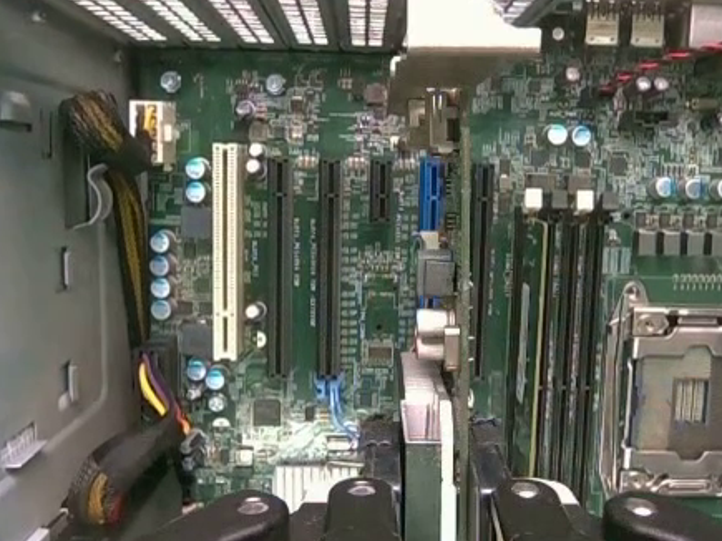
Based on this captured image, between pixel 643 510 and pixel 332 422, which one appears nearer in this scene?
pixel 643 510

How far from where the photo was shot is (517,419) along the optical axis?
0.912ft

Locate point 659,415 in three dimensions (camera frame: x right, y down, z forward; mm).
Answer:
(129, 63, 277)

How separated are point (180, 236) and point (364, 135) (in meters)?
0.086

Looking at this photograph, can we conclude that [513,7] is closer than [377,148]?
Yes

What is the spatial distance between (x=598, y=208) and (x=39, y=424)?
21.1 centimetres

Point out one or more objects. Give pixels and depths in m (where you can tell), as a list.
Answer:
- empty CPU socket (689, 409): 0.276 m
- gpu (427, 508)

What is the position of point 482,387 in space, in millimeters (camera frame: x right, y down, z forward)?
(52, 50, 278)

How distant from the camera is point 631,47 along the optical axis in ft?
0.814

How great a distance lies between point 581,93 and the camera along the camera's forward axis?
0.261m

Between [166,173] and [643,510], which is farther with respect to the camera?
[166,173]

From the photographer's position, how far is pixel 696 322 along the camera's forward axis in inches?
10.67

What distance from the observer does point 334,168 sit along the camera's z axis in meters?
0.259

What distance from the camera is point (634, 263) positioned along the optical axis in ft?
0.886

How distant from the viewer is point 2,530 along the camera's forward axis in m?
0.183

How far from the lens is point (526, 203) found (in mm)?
250

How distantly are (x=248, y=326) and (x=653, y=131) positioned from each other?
0.186 meters

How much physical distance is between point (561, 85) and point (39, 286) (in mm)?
204
